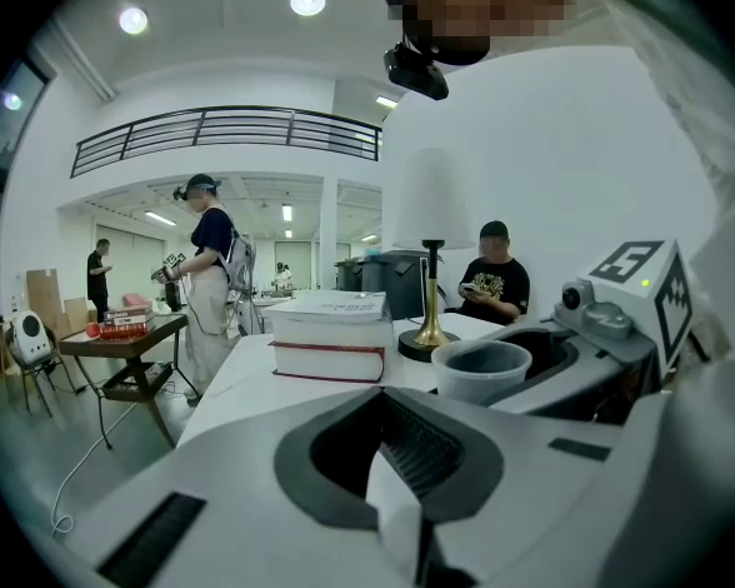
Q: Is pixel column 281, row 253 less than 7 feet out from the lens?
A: No.
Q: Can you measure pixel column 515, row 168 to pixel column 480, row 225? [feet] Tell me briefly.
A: Measured in 3D, the distance from pixel column 515, row 168 to pixel column 480, row 225 is 1.8 feet.
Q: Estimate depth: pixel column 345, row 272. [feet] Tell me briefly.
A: Along the camera's viewing axis, pixel column 345, row 272 is 7.6 feet out.
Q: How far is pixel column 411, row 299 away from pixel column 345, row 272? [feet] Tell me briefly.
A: Measured point to point, pixel column 411, row 299 and pixel column 345, row 272 are 3.6 feet apart.
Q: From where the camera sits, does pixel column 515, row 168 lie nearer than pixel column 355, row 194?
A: Yes.
